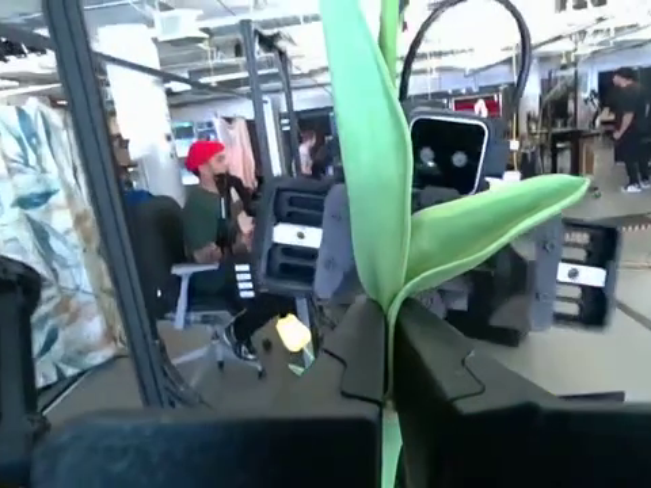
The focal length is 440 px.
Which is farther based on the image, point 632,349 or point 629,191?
point 629,191

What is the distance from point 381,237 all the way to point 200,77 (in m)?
5.228

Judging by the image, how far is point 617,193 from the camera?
5.228m

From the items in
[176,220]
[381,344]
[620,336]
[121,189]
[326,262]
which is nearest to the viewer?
[381,344]

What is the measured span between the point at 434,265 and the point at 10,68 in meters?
4.793

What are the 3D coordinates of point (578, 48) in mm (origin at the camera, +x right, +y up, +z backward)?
(2782, 2155, -4761)

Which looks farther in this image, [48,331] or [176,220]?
[48,331]

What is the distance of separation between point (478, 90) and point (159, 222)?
4.235m

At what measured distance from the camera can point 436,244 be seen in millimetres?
104

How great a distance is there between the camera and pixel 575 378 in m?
2.297

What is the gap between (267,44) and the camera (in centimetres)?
250.5

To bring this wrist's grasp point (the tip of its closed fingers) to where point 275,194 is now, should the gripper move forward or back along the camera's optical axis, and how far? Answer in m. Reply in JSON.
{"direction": "forward", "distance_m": 0.124}

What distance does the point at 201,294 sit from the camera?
2305mm

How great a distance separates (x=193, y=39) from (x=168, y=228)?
3338mm

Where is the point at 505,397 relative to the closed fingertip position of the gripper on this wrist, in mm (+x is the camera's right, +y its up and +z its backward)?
(12, -3, 50)

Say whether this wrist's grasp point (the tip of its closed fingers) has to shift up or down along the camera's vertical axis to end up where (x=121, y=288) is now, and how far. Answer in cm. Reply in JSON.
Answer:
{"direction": "down", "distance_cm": 4.2}

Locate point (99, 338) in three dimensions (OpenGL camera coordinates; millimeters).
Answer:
(-1556, -649, -3055)

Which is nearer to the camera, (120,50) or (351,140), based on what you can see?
(351,140)

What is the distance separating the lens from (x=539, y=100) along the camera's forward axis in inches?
201.49

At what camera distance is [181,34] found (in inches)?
180.90

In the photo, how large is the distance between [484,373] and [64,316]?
3.286 meters

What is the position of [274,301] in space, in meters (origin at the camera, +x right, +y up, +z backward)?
(-0.256, -0.290, -2.237)

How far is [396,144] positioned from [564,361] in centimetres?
279.9

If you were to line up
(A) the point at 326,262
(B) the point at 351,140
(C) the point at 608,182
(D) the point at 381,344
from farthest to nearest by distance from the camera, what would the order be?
(C) the point at 608,182
(A) the point at 326,262
(B) the point at 351,140
(D) the point at 381,344

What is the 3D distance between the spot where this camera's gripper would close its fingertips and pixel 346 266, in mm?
112

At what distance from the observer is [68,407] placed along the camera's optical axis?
2644 mm

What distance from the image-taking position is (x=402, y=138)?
9.6cm
